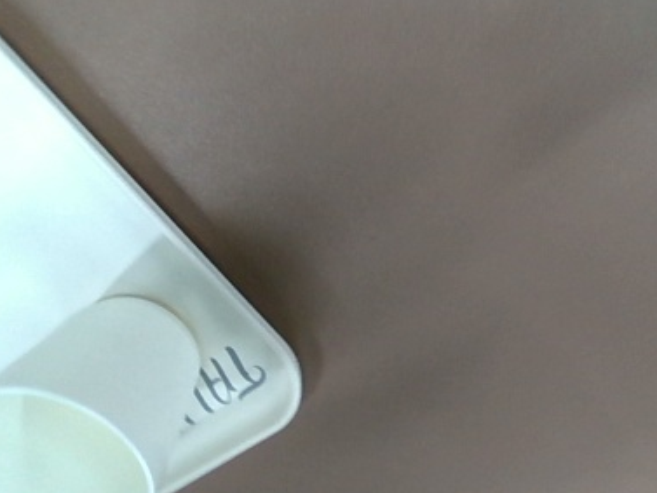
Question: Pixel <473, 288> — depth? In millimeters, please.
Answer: It's 276 mm away.

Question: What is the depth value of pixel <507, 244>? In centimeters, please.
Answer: I'd say 26.6 cm.

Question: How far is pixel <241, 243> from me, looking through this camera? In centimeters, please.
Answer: About 28.6 cm.

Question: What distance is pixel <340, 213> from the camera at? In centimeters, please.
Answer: Pixel <340, 213> sits about 27.3 cm away.

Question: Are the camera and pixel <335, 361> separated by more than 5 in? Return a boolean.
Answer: True

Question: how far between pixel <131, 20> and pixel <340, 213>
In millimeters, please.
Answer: Just about 102 mm.

